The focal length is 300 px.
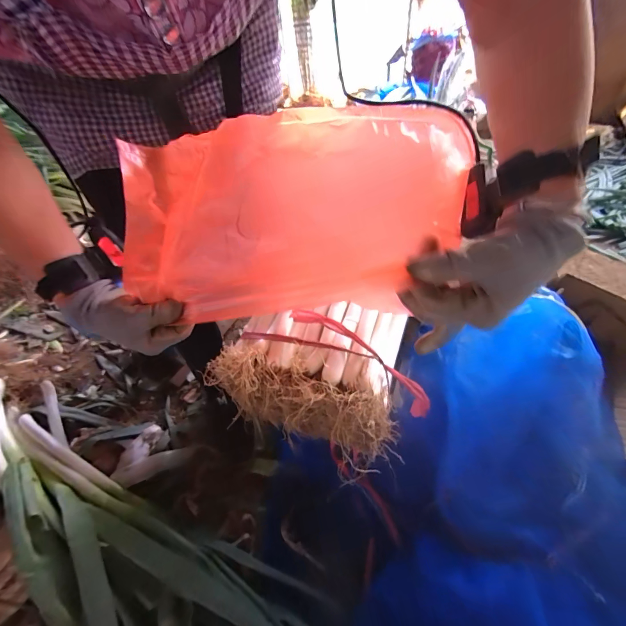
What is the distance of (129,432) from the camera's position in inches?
26.75

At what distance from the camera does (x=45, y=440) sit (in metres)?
0.63

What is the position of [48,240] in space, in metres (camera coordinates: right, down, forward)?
(-0.287, -0.079, 0.330)

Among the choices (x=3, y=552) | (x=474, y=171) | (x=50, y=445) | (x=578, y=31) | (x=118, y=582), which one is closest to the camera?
(x=578, y=31)

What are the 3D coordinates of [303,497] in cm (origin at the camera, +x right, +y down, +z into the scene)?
(-2.0, 36.3, 59.7)

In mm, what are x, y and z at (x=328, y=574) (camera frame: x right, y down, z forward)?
(26, 442, 513)

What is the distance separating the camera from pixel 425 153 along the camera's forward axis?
286 millimetres

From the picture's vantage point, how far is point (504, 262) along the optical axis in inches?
9.11

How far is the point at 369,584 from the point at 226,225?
568mm

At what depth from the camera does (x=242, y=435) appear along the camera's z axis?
0.68 metres

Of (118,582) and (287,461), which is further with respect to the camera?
(287,461)

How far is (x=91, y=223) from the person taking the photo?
0.37 metres

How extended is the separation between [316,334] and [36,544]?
56.8 cm

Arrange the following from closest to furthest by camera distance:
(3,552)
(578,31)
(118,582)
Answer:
(578,31) < (118,582) < (3,552)

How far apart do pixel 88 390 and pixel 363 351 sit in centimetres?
81.5

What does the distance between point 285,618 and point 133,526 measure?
29.3cm

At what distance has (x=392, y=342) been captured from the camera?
1.653 feet

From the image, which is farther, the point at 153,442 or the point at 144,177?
the point at 153,442

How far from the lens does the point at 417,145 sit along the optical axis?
289 mm

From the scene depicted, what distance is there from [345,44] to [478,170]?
258.0cm

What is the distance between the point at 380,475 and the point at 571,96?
0.56 meters

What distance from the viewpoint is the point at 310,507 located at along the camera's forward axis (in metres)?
0.58

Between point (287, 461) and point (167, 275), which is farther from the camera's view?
point (287, 461)
